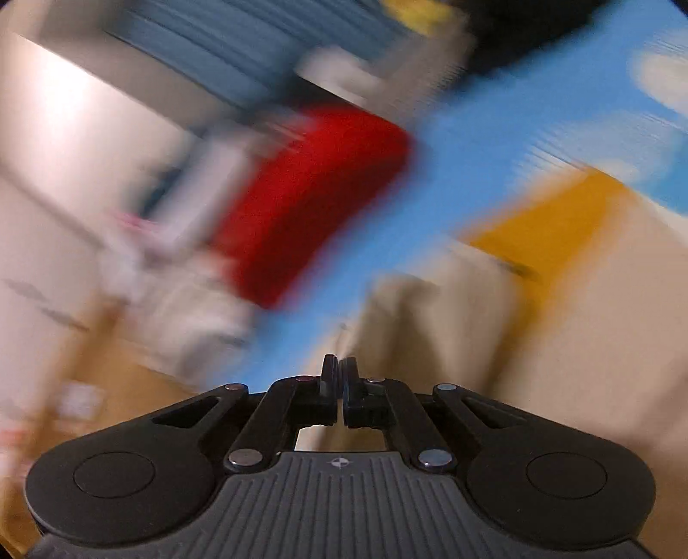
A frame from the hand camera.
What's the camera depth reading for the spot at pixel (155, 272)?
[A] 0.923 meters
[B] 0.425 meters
A
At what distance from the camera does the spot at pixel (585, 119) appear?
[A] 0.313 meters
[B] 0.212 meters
A
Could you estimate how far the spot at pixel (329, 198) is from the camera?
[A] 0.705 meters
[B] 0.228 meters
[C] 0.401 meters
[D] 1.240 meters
A
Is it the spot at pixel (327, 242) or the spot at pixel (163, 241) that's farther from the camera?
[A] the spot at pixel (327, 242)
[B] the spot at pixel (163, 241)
B
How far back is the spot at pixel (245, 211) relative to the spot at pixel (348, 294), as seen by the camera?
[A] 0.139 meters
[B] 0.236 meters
A
